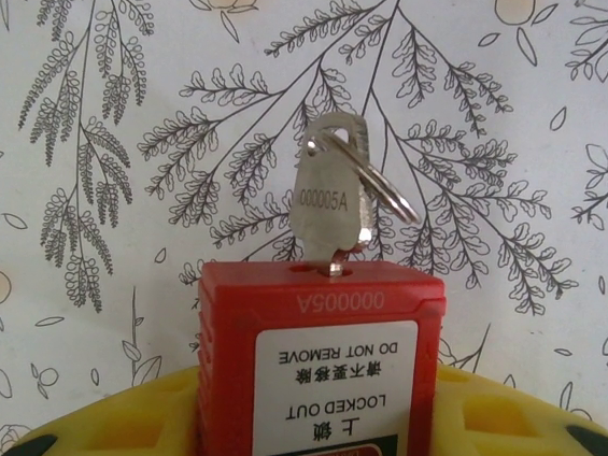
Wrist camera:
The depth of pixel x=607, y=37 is 0.092m.
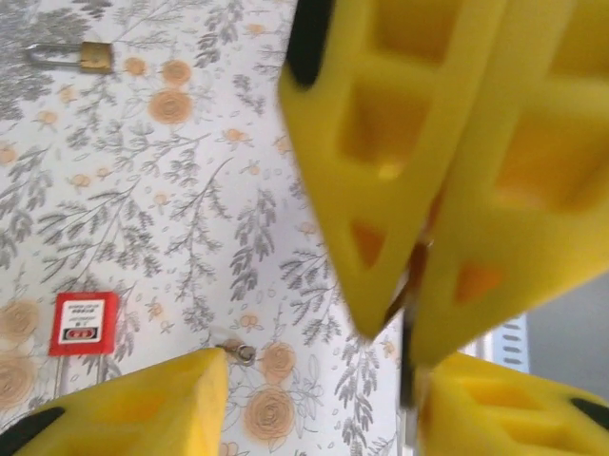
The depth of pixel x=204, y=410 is 0.077m.
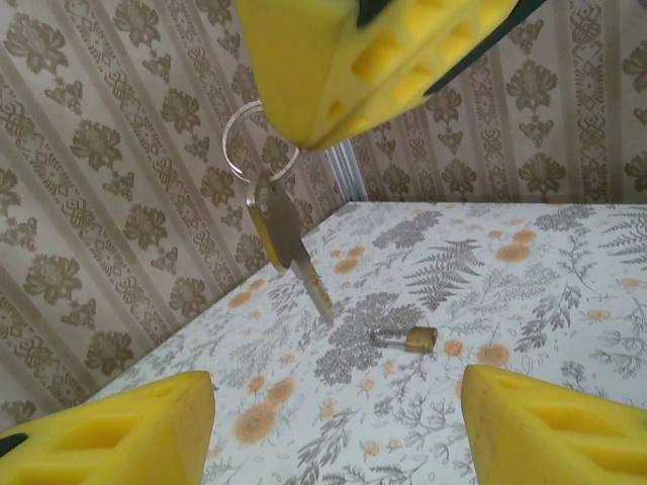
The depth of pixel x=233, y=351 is 0.520m.
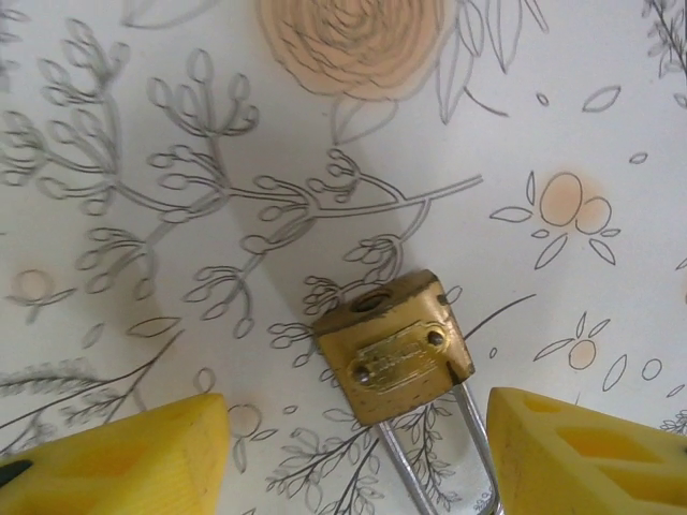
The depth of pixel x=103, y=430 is 0.074m.
